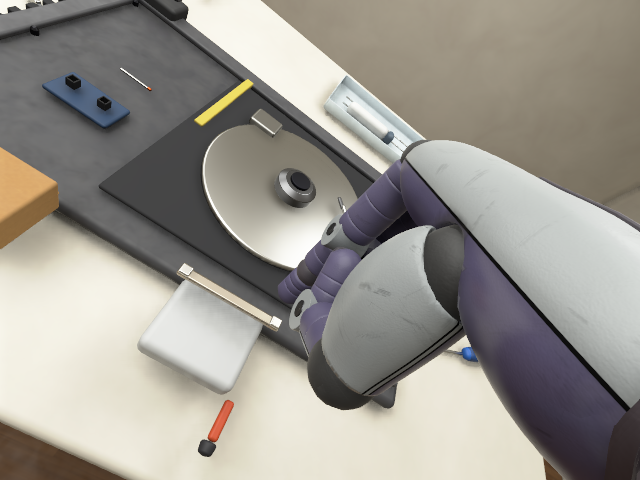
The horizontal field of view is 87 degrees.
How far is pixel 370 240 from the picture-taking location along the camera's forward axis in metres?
0.152

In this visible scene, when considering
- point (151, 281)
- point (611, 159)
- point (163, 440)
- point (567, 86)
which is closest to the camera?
point (163, 440)

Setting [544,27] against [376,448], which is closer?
[376,448]

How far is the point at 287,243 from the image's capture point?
568mm

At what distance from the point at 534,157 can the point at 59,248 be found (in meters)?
2.927

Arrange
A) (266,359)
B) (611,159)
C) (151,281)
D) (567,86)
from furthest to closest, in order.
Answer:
(611,159)
(567,86)
(266,359)
(151,281)

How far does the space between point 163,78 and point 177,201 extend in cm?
29.2

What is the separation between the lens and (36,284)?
15.80 inches

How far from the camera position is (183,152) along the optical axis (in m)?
0.563

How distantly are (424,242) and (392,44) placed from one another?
8.642 ft

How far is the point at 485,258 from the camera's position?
0.223 ft

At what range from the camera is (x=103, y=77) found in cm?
56.7

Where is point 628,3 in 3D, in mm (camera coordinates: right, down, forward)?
(1686, -1292, 1833)

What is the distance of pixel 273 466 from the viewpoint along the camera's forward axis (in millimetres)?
438

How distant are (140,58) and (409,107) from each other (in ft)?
7.441

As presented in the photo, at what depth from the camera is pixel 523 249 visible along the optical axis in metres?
0.062

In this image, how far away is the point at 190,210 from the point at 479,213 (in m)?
0.499

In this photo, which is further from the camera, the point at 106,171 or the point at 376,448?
the point at 376,448

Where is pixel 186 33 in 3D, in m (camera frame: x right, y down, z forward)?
(-0.289, -0.447, 0.725)

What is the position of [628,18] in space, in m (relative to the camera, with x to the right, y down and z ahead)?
(1.722, -1.236, 1.872)

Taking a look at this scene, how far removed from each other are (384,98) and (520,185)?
2.738 m

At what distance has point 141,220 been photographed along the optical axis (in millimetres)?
477

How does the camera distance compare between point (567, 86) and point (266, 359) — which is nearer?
point (266, 359)
